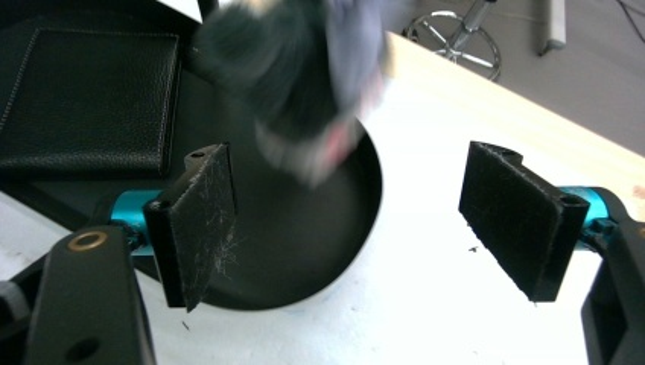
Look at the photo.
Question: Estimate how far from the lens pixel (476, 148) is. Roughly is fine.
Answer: I'd estimate 4 inches.

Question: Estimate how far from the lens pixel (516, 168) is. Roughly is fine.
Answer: I'd estimate 3 inches.

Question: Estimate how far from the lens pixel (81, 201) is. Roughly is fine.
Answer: I'd estimate 8 inches.

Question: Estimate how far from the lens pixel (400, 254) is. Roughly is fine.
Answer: I'd estimate 9 inches.

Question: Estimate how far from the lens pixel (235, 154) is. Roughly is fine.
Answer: I'd estimate 9 inches.

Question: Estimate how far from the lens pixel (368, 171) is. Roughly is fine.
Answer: I'd estimate 9 inches.

